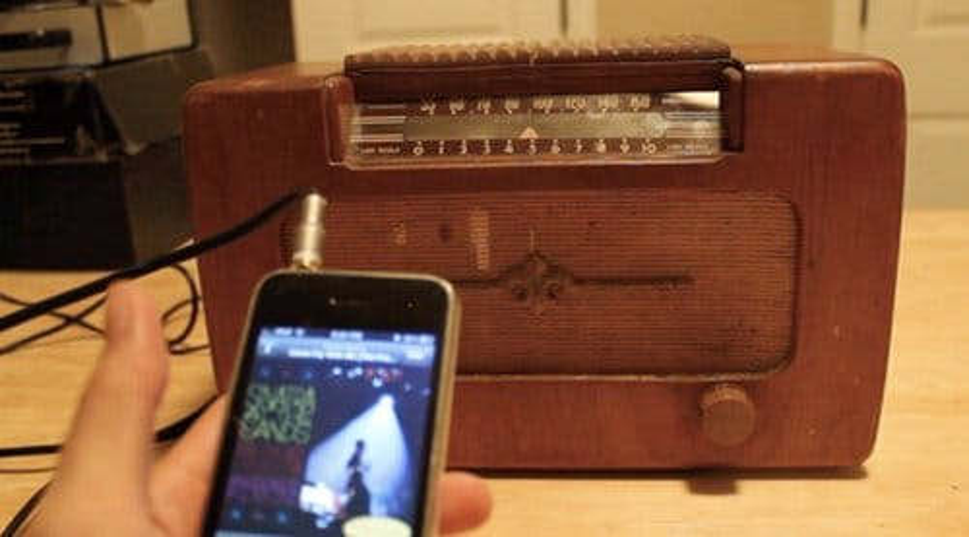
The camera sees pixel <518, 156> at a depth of 65 centimetres.
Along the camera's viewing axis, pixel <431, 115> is 66 centimetres out.
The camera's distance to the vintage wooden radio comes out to 65 centimetres.
